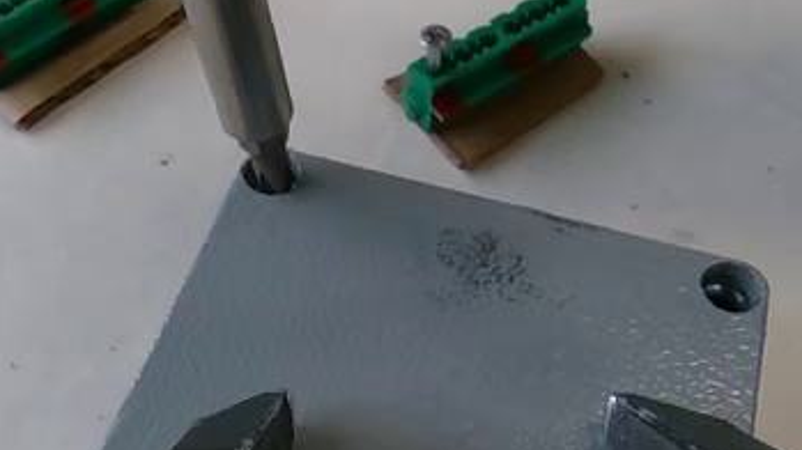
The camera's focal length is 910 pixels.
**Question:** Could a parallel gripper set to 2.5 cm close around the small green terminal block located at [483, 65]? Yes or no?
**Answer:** Yes

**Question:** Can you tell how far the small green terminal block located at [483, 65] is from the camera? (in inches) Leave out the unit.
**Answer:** 7.4

